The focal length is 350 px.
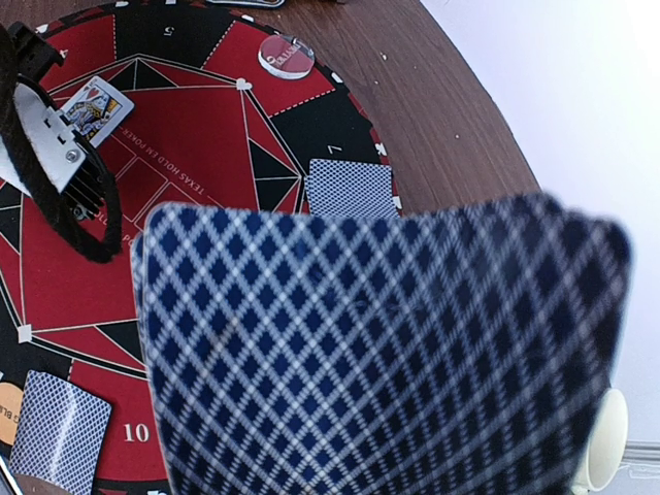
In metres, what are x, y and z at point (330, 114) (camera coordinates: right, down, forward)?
(-0.004, -0.131, 0.338)

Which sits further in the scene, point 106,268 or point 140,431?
point 106,268

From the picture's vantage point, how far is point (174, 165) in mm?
263

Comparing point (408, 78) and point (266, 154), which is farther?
point (408, 78)

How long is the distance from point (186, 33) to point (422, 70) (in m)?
0.30

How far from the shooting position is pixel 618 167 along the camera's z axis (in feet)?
1.18

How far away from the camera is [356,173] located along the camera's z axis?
0.33 metres

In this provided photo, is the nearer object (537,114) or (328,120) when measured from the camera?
(328,120)

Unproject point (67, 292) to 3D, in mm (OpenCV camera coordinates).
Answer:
(-197, 35, 205)

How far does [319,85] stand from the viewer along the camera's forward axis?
34.4 centimetres

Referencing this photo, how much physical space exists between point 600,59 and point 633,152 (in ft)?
0.42

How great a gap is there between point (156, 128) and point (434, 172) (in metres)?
0.29

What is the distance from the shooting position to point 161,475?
19.5cm

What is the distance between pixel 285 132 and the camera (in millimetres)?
312

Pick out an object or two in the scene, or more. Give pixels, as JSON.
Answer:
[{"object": "deck", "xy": [382, 352]}]

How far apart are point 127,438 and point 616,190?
23.84 inches

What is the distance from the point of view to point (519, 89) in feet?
1.45

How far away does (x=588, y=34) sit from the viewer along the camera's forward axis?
0.32 m
